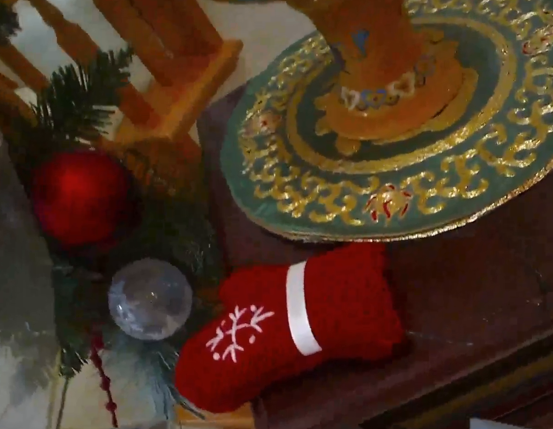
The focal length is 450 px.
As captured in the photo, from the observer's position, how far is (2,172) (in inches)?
12.22

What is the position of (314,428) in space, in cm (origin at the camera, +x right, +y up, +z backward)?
(1.6, -9.5, -18.8)

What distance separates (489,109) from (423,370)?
152 mm

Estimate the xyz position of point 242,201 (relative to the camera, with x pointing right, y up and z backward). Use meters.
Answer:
(-0.023, 0.010, -0.298)

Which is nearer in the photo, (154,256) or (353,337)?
(353,337)

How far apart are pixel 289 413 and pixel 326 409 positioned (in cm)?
1.8

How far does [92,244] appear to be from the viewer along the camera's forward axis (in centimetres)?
32.7

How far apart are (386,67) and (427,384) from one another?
6.94 inches

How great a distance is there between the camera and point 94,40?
79.4 centimetres

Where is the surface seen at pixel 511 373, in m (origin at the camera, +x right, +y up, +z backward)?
(0.164, -0.107, -0.282)

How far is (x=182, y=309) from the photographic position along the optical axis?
42.6 centimetres

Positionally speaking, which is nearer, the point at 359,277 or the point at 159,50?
the point at 359,277

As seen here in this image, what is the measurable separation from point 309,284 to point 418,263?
0.056 metres

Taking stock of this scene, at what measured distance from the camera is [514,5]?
0.292m

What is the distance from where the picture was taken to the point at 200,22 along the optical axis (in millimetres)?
818

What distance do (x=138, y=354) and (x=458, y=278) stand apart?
0.341 meters

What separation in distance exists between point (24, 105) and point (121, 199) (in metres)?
0.135

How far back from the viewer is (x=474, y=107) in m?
0.250

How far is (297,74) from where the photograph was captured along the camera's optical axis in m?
0.367

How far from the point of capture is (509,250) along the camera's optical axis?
0.190 metres

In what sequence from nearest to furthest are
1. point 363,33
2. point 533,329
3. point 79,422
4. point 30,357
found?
point 533,329 → point 363,33 → point 30,357 → point 79,422

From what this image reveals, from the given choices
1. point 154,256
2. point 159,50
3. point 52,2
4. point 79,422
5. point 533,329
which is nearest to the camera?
point 533,329

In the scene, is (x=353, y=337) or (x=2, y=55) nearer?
(x=353, y=337)
